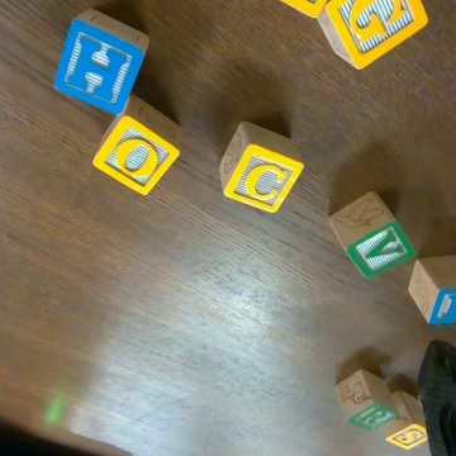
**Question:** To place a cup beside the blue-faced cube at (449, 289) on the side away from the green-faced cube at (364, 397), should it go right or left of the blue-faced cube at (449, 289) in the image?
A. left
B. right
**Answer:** B.

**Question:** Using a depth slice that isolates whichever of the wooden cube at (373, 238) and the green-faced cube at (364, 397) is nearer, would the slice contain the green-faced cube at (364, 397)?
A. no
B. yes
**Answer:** A.

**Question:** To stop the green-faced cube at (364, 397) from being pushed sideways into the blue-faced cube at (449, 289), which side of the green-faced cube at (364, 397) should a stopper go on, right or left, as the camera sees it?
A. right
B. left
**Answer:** A.

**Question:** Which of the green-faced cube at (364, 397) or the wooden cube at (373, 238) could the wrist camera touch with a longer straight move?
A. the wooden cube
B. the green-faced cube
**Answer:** B.

